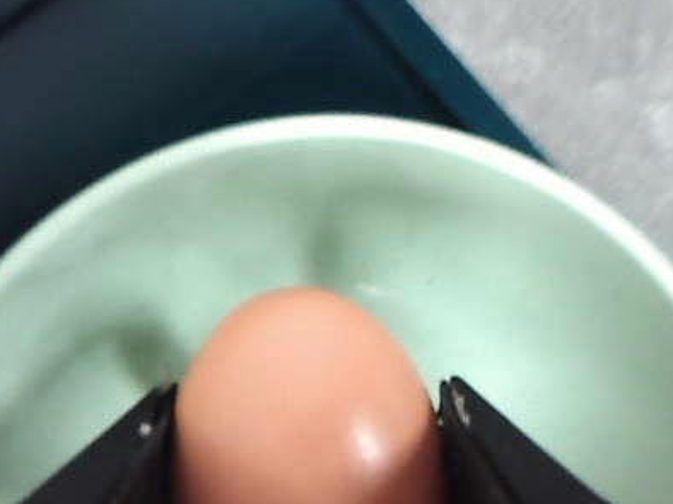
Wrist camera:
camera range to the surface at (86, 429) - 15 centimeters.
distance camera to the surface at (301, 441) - 10 centimeters.
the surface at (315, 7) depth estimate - 18 centimeters.
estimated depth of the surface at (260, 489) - 10 centimeters.
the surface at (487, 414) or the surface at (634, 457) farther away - The surface at (634, 457).
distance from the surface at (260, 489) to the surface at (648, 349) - 7 centimeters.
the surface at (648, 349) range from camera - 13 centimeters.
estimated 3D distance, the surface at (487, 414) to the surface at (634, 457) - 4 centimeters.
